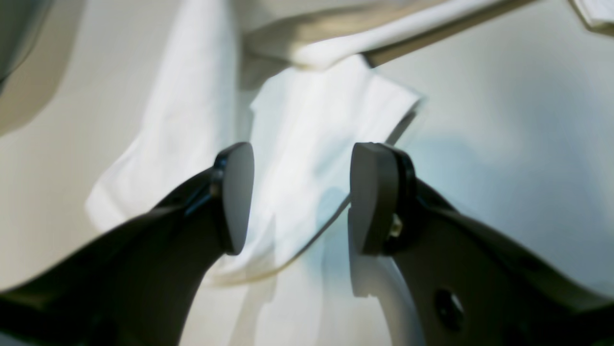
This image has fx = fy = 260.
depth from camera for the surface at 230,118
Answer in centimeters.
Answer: 22.1 centimeters.
